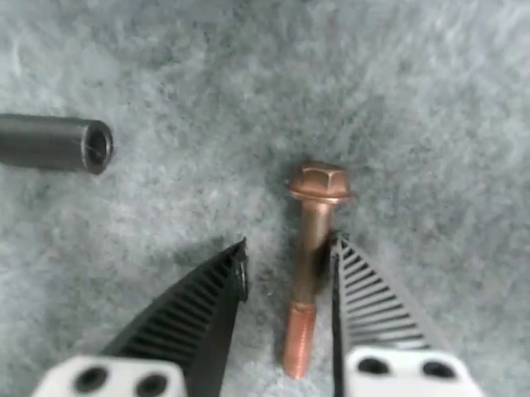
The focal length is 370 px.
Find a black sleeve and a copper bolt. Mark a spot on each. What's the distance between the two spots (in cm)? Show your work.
Black sleeve: pixel (54, 142), depth: about 12.1 cm
Copper bolt: pixel (311, 247), depth: about 11.8 cm
Gap in the image plane: about 9.0 cm
Depth gap = 12.1 - 11.8 = 0.3 cm
Straight-line distance = sqrt(gap in the image plane^2 + depth gap^2) = sqrt(9.0^2 + 0.3^2) = 9.0 cm
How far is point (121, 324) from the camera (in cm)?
14.4
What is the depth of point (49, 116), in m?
0.124
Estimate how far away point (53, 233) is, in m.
0.141
